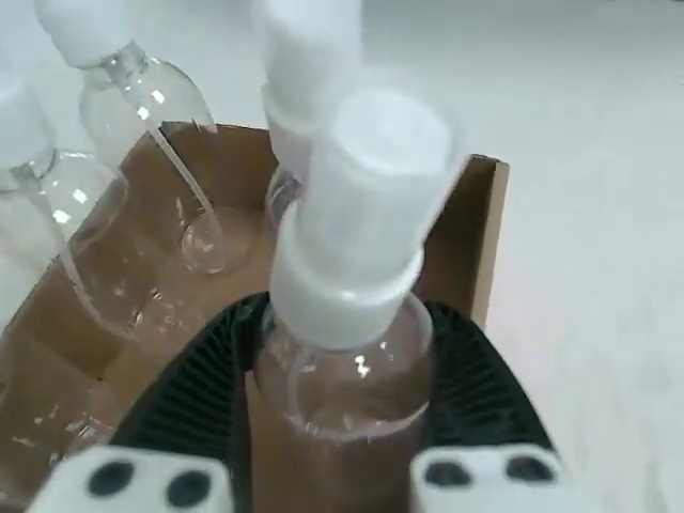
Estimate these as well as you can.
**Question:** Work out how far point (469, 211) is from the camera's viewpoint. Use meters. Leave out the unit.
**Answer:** 0.224

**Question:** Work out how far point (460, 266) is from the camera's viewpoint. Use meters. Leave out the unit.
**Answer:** 0.237

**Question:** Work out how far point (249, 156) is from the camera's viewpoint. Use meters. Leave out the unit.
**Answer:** 0.232

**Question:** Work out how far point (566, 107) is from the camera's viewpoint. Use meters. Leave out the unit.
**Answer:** 0.295

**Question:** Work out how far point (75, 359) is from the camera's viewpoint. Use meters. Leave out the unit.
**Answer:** 0.201

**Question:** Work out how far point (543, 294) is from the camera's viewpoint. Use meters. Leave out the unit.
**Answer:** 0.226

